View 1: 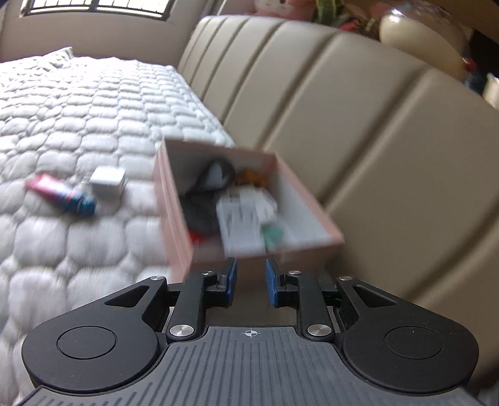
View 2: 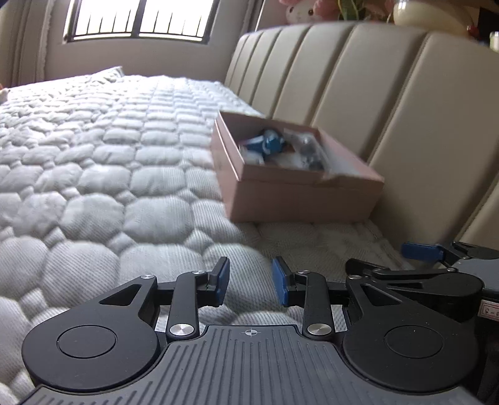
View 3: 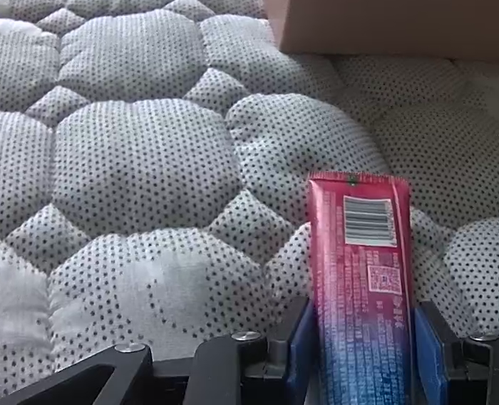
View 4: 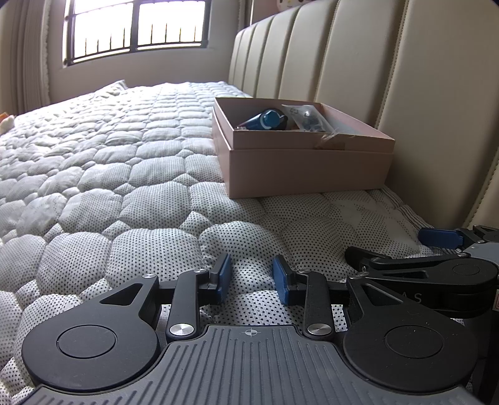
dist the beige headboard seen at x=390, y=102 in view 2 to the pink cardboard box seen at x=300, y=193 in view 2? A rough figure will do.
223 mm
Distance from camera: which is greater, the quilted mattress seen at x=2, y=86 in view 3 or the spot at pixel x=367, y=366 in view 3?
the quilted mattress seen at x=2, y=86 in view 3
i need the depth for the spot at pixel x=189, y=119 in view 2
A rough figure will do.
493 mm
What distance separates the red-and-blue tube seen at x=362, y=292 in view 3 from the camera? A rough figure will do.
140 mm
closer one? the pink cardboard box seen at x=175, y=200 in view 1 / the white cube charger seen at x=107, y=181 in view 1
the pink cardboard box
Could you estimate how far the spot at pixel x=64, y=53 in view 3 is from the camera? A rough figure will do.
243 mm
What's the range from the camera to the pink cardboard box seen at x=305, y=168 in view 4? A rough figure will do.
225 mm
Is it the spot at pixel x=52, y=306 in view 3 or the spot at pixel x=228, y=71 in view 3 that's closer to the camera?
the spot at pixel x=52, y=306 in view 3
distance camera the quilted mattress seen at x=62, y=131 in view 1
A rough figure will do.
309 mm
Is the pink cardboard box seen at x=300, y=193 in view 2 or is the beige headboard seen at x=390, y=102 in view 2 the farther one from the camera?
the beige headboard
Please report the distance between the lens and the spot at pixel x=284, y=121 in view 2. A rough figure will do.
389 mm
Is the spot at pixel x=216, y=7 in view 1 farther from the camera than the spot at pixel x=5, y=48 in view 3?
yes
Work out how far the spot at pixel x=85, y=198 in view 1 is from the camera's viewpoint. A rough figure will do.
220 mm
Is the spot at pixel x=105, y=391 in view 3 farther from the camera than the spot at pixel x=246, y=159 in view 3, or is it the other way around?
the spot at pixel x=246, y=159 in view 3
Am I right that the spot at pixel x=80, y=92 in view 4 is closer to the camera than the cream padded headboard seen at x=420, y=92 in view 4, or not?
no
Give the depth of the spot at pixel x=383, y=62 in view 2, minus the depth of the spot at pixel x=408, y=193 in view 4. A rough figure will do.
40 mm
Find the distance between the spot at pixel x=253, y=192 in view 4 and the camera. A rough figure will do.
226 mm
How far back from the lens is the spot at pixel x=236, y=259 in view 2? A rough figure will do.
196 mm
